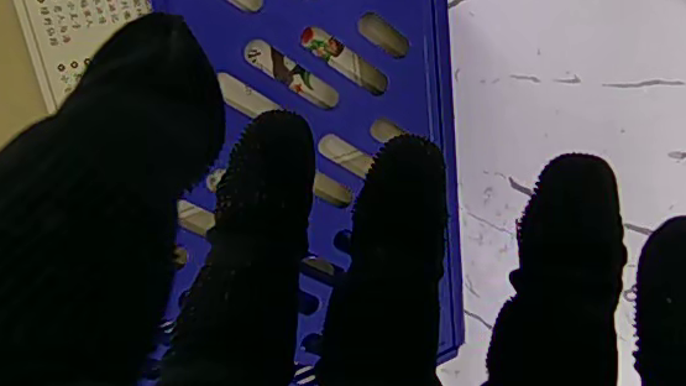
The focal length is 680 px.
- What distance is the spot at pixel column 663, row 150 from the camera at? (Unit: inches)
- About 8.0 inches
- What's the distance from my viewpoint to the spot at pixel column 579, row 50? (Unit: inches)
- About 8.7 inches
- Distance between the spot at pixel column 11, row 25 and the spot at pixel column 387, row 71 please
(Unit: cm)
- About 14.3 centimeters
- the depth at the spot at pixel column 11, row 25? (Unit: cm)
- About 22.0 centimeters
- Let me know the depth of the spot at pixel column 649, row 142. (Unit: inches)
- About 8.2 inches
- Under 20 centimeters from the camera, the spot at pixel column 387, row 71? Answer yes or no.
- No
